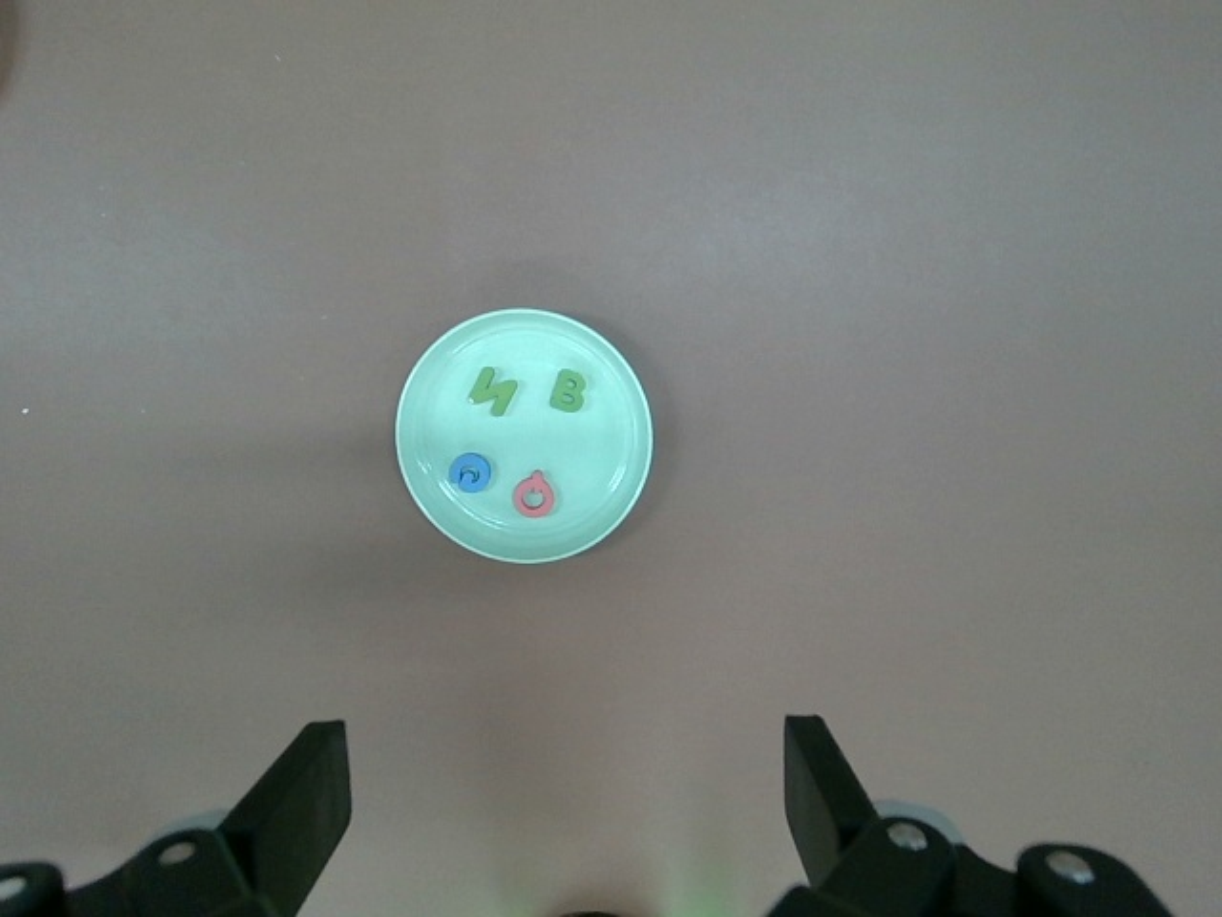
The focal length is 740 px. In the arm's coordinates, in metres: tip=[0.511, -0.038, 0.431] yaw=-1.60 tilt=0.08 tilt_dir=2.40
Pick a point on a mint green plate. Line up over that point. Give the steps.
Mint green plate: pixel (524, 428)
Going straight down, the gripper lands at: (625, 440)
Error right in the image ≈ -0.080 m
Error up in the image ≈ 0.010 m
Image right, in the arm's axes = (cos(yaw), sin(yaw)) = (cos(-1.60), sin(-1.60)) = (-0.029, -1.000)
Image up, in the arm's axes = (-sin(yaw), cos(yaw)) = (1.000, -0.029)
Move = error right · image right + error up · image up = -0.080 · (-0.029, -1.000) + 0.010 · (1.000, -0.029) = (0.012, 0.080) m
Target = tip + move = (0.511, -0.038) + (0.012, 0.080) = (0.523, 0.042) m
Length of the move = √(0.012² + 0.080²) = 0.081 m
Lined up before moving (within 0.02 m)? 0.081 ≥ 0.02, so no
